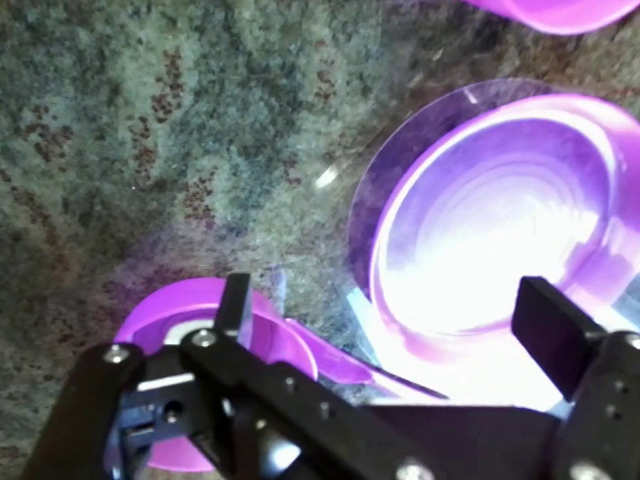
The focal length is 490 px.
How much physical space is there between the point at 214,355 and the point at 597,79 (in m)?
0.273

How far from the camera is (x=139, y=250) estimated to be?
0.261m

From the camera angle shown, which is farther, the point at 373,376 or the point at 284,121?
the point at 373,376

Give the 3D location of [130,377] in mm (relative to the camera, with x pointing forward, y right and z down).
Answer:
(97, -38, 28)

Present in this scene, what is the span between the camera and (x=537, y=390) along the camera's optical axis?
1.319 feet

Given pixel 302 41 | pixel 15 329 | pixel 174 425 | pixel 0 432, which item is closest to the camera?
pixel 174 425

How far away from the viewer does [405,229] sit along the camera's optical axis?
11.55 inches

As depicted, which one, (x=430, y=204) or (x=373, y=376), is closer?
(x=430, y=204)

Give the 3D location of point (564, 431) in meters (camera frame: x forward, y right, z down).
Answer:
(0.080, 0.038, 0.030)

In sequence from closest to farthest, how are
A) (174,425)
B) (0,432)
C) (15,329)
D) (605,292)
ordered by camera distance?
1. (174,425)
2. (15,329)
3. (0,432)
4. (605,292)

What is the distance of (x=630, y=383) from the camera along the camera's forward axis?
9.6cm

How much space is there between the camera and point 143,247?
0.857 feet

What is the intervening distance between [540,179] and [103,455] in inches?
11.28

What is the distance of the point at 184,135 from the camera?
23.8 centimetres

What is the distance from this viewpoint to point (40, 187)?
233 mm

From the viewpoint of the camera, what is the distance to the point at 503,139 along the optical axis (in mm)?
281

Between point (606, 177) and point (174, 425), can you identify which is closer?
point (174, 425)

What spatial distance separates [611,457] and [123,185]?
228mm

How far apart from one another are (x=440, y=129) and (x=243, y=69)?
0.367 ft

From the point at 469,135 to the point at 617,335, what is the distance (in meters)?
0.167

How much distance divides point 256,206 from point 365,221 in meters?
0.066

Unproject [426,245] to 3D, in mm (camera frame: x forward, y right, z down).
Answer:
(303, 64, 3)

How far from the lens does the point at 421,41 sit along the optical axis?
0.246 metres
